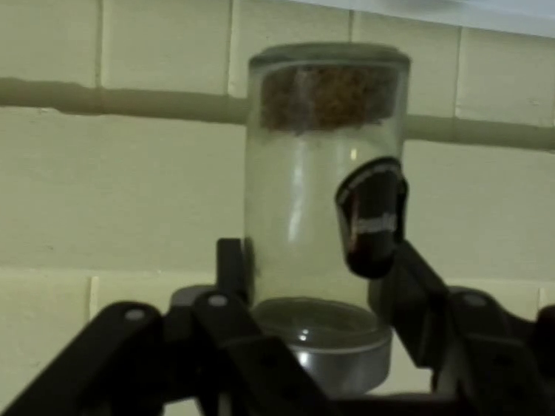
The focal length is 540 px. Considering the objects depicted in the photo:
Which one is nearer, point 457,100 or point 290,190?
point 290,190

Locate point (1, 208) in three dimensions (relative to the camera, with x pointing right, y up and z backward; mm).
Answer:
(-158, 0, -295)

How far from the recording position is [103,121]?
12.19 inches

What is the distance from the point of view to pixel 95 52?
0.323 meters

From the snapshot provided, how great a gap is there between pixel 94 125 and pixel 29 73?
5.3 cm

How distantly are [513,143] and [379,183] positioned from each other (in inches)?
12.19

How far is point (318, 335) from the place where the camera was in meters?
0.152

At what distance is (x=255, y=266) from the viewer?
16.0 cm

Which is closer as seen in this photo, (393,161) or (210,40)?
(393,161)

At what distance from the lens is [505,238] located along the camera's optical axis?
40.4cm

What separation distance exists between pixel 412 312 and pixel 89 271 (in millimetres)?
222

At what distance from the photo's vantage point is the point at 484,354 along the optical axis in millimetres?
103

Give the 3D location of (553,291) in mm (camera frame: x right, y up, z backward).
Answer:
(200, -61, -425)

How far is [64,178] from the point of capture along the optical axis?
30.5 cm

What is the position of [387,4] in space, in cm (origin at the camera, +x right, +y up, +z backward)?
(6.6, 12.5, -34.6)

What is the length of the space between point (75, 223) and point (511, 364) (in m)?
0.263

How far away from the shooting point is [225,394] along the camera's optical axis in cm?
10.1

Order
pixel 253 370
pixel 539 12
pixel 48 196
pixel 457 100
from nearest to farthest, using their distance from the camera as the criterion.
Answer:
pixel 253 370, pixel 48 196, pixel 539 12, pixel 457 100

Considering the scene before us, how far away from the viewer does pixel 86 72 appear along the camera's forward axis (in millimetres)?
322

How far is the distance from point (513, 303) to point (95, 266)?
30.1 centimetres

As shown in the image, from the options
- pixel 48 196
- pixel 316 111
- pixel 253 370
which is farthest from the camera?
pixel 48 196

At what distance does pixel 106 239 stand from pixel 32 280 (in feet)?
0.177

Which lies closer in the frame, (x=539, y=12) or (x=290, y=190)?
(x=290, y=190)
